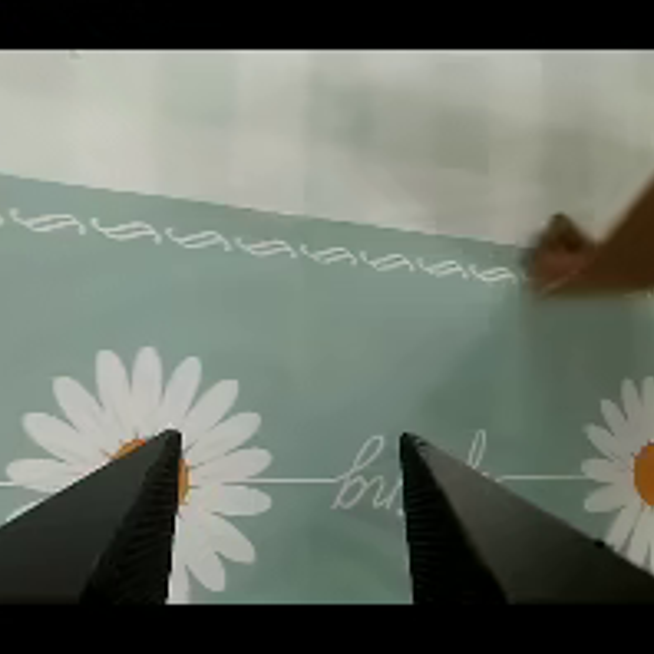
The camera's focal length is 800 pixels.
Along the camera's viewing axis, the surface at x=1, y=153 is 13.4 inches out.
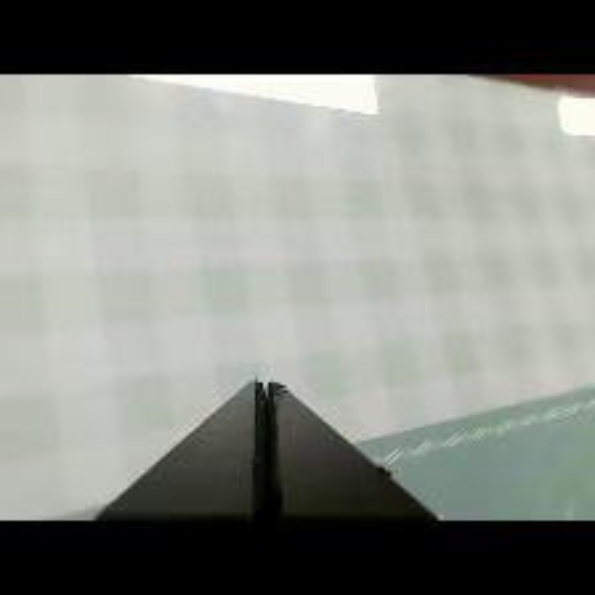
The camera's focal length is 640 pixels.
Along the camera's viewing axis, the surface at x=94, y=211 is 17.7 inches out.
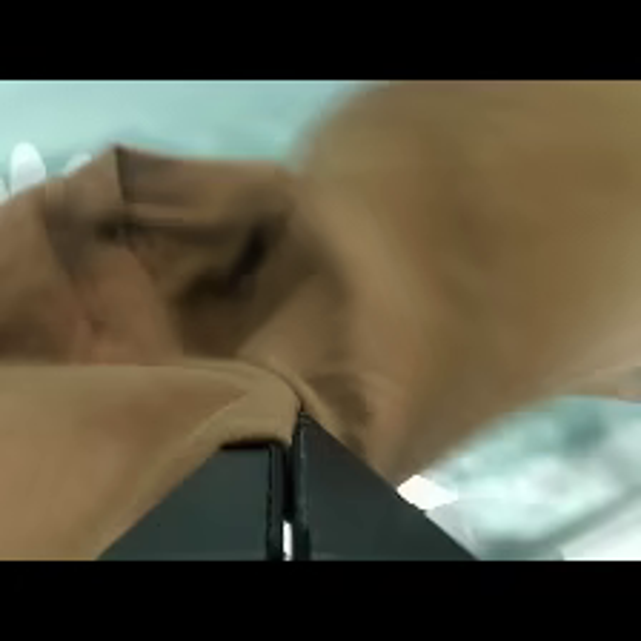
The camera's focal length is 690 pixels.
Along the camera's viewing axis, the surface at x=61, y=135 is 10.4 inches out.
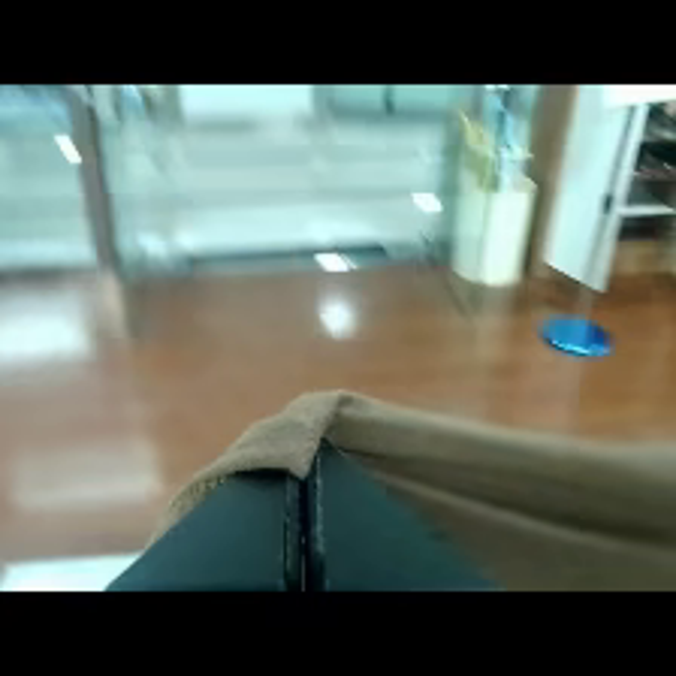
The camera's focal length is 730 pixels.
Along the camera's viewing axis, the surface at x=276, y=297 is 55.6 inches out.
